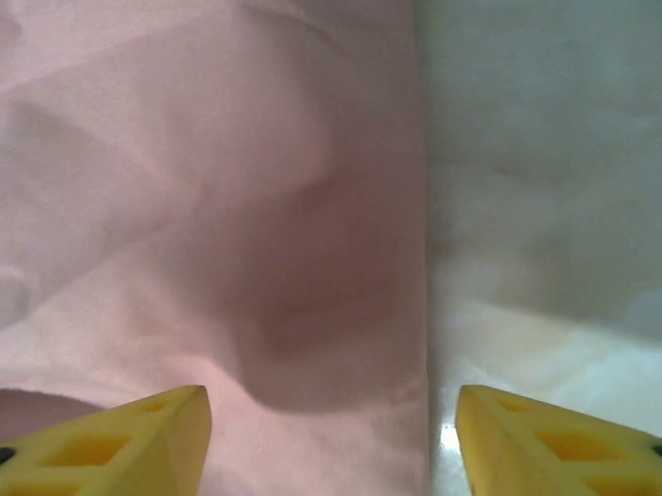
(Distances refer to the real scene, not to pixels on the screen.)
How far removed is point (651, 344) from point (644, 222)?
3.2 cm

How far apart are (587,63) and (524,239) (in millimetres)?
45

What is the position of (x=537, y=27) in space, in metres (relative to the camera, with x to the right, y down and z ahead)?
(0.051, -0.056, 0.100)

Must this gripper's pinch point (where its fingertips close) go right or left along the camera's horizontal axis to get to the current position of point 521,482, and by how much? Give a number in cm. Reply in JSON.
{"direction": "right", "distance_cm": 3.0}

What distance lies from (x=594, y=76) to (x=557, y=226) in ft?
0.12

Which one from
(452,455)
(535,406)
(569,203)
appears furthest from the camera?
(452,455)

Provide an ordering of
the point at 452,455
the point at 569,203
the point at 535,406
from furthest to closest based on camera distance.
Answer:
the point at 452,455 → the point at 569,203 → the point at 535,406

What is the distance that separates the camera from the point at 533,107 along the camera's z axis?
103 millimetres

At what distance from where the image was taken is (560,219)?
0.347 ft

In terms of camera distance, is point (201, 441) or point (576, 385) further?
point (576, 385)

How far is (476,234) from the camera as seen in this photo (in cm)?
11.4

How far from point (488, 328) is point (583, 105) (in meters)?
0.06

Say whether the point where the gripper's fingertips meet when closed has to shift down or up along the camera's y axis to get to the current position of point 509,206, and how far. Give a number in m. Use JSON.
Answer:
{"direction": "up", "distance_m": 0.048}

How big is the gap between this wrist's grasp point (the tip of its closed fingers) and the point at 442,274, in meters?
0.05

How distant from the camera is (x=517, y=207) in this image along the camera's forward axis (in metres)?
0.11

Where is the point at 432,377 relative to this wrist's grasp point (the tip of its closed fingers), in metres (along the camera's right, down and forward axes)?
(0.031, 0.004, 0.033)

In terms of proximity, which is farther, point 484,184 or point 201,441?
point 484,184

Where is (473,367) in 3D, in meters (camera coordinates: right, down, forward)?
(0.042, 0.034, 0.121)

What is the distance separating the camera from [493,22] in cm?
10.3

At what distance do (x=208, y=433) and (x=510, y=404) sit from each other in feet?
0.22

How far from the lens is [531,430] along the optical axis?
0.07m

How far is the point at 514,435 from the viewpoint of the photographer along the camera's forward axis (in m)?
0.07

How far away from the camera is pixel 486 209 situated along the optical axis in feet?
0.37

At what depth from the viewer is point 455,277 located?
118 mm

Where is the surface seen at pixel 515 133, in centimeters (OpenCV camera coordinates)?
(4.8, -3.1, 10.6)
